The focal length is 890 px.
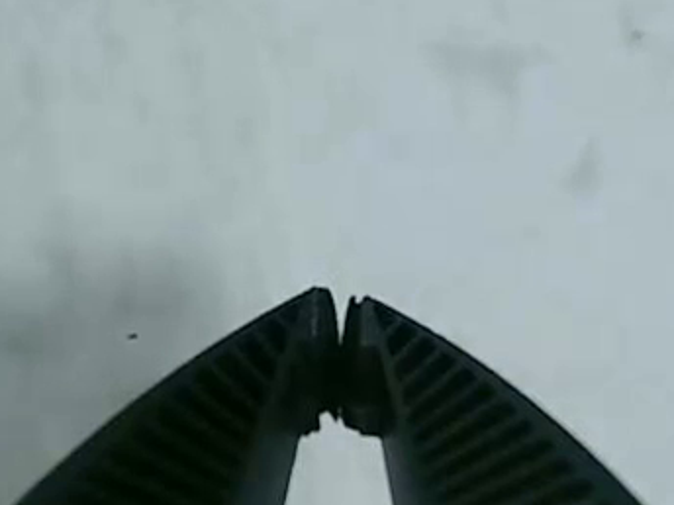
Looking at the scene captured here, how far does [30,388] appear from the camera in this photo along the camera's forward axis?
0.412 ft

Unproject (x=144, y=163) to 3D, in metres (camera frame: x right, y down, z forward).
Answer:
(-0.028, -0.013, 0.132)

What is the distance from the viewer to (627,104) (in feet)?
0.511

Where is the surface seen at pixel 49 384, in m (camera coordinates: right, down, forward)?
(-0.039, 0.018, 0.126)

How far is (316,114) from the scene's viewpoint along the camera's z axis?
0.140 meters

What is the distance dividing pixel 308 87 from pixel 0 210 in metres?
0.049

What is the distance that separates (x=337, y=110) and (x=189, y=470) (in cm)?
6.6

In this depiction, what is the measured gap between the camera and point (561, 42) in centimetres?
15.3

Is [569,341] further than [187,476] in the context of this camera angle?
Yes

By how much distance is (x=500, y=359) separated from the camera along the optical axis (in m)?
0.145

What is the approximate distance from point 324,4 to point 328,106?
0.055 feet

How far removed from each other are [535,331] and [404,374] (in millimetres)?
46

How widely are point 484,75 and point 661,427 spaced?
6.7 cm

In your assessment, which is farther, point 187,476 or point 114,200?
point 114,200

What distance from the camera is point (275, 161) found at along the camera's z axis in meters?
0.137

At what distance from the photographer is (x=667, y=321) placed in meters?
0.154

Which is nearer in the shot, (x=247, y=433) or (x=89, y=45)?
(x=247, y=433)

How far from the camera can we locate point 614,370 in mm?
151

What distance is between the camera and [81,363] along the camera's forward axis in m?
0.128

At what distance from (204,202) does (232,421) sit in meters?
0.042

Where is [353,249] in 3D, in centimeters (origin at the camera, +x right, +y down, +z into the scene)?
(0.3, 0.0, 14.0)
